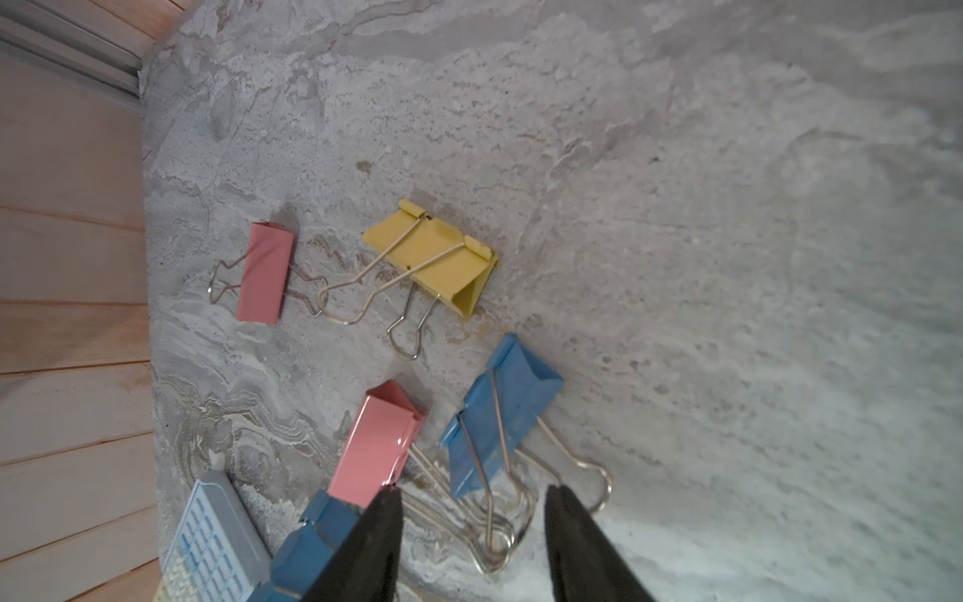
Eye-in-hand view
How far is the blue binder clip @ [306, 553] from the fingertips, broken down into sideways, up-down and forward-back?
7.1 centimeters left, 6.3 centimeters down and 2.1 centimeters forward.
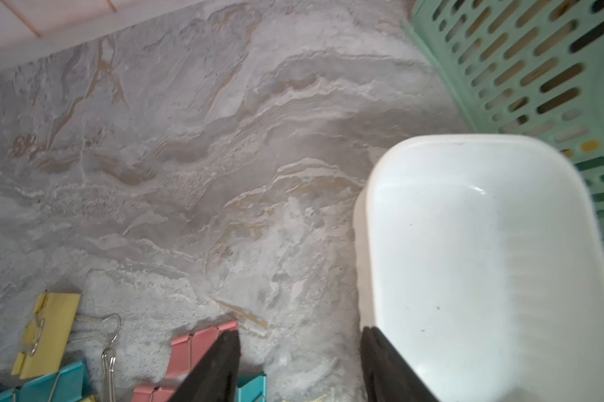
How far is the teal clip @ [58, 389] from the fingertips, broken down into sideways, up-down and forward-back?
17.1 centimeters left, 9.6 centimeters down and 2.9 centimeters forward.
